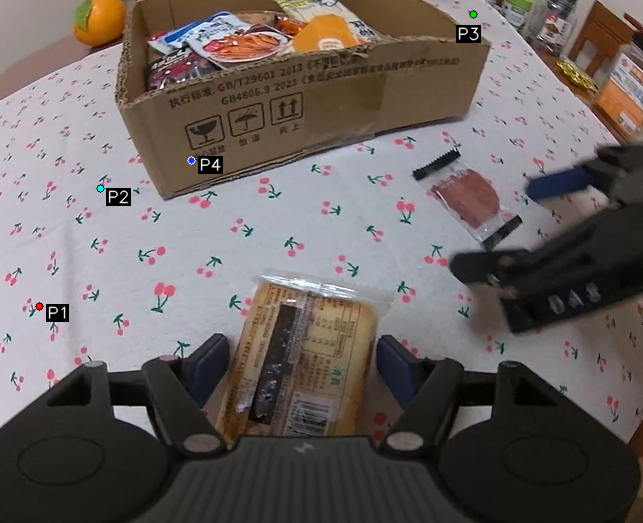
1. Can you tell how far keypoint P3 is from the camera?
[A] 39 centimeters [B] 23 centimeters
A
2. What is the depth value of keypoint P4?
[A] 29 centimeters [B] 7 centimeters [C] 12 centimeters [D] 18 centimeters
D
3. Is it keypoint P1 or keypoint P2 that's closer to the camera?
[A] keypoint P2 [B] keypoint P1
B
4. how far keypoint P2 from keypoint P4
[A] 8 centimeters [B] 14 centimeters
A
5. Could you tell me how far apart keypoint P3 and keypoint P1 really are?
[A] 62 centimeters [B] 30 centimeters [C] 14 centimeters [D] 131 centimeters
A
